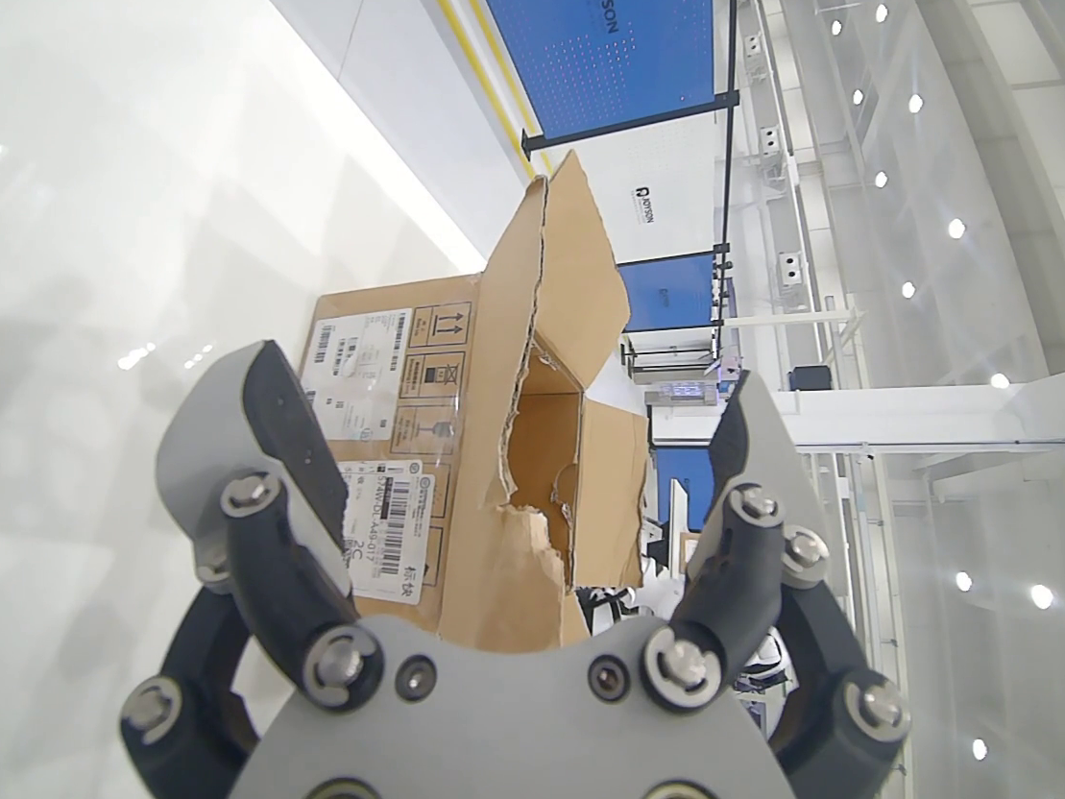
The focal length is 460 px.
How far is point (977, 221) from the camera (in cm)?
610.3
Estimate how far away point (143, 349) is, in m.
0.267
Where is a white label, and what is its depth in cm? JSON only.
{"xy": [352, 371], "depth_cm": 34.2}
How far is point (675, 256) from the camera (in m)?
3.622
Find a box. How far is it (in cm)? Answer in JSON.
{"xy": [412, 377], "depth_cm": 31.7}
